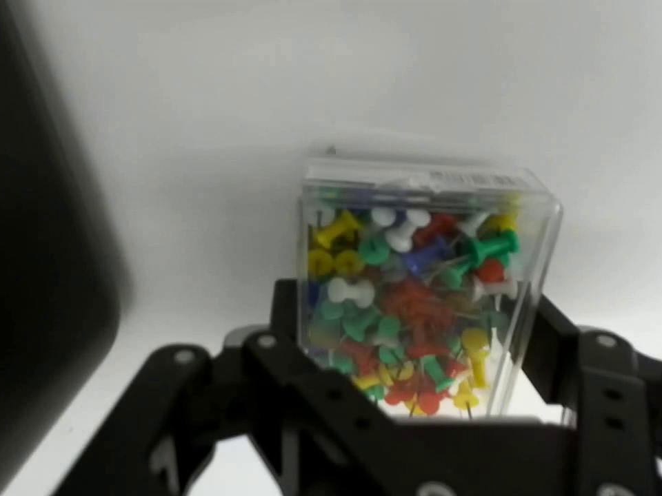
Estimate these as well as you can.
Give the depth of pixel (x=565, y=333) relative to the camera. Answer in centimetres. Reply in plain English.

Maybe 13 cm.

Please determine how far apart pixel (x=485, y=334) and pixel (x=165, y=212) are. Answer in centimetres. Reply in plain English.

I'd say 12 cm.

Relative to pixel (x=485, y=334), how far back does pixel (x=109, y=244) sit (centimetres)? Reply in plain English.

I'd say 3 cm.

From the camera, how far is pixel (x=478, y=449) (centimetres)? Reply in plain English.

It's roughly 9 cm from the lens.

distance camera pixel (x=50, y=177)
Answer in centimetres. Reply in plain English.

Looks like 16 cm.

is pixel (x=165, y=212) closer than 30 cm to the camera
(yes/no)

Yes

